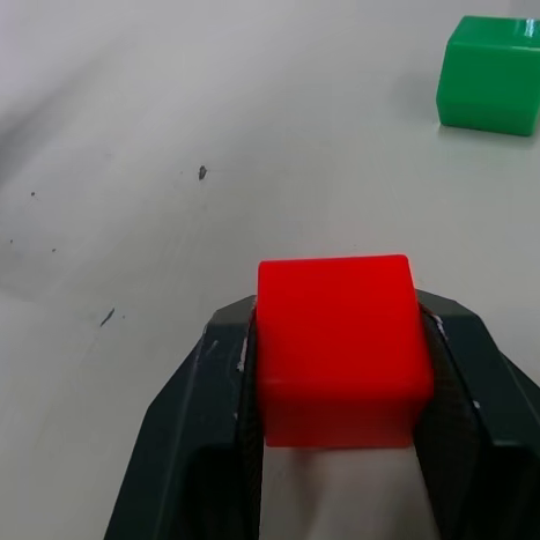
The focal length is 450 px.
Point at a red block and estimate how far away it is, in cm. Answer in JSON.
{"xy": [344, 356], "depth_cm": 7.5}
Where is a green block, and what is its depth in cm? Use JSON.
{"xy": [497, 65], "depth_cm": 13.8}
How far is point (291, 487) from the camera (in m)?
0.091
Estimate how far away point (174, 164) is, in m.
0.177
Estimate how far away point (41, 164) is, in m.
0.197
